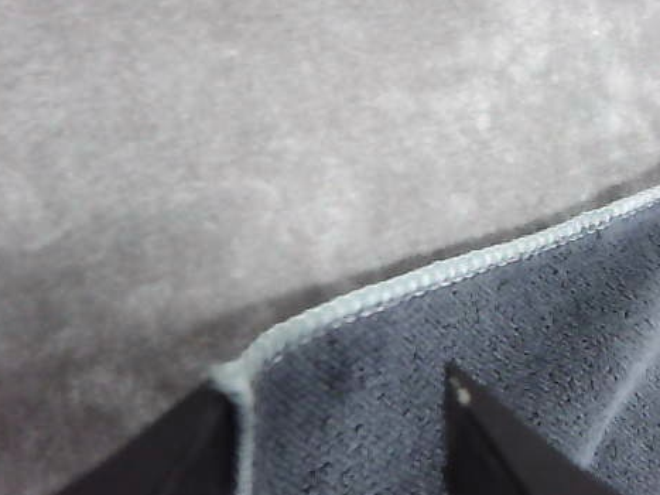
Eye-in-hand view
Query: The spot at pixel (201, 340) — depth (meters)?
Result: Around 0.132 m.
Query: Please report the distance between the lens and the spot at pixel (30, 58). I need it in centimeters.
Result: Around 12.5 cm.
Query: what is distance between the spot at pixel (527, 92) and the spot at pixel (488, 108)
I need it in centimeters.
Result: Around 1.9 cm.
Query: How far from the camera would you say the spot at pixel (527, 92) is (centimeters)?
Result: Around 19.6 cm.
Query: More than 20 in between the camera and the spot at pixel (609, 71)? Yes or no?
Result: No.
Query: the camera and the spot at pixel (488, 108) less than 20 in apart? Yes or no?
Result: Yes.
